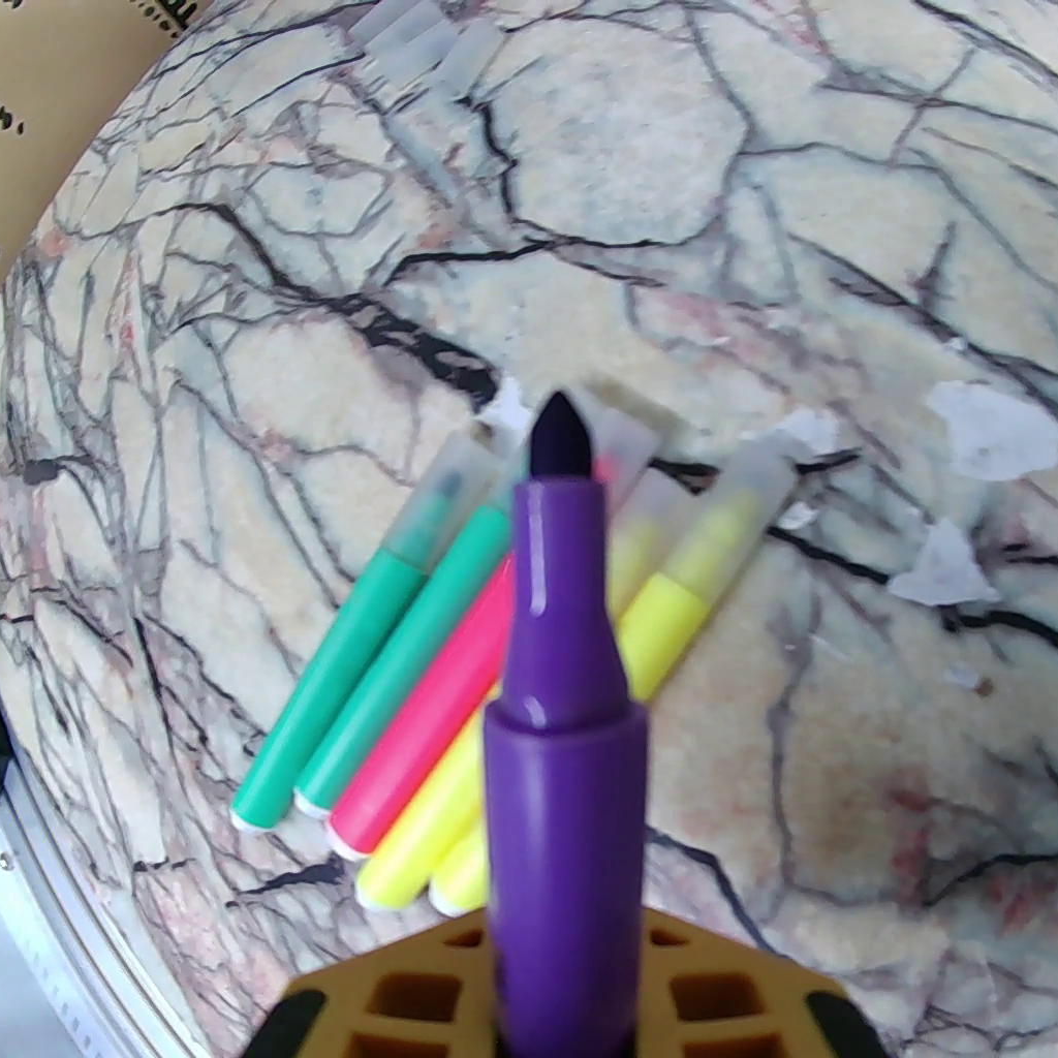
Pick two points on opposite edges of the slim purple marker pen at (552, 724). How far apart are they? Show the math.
Physical size: about 1.3 cm
Edge pixels: (484, 724), (648, 724)
Apparent size = 648 - 484 = 164 px
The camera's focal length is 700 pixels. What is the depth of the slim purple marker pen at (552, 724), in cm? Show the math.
Distance from the camera = focal length * physical size / apparent size = 700 * 1.3 / 164 = 5.5 cm
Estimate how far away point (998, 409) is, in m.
0.14
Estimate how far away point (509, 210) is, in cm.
19.7
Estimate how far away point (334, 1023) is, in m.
0.05
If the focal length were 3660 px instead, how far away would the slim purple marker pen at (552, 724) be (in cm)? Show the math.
Distance from the camera = focal length * physical size / apparent size = 3660 * 1.3 / 164 = 29.0 cm
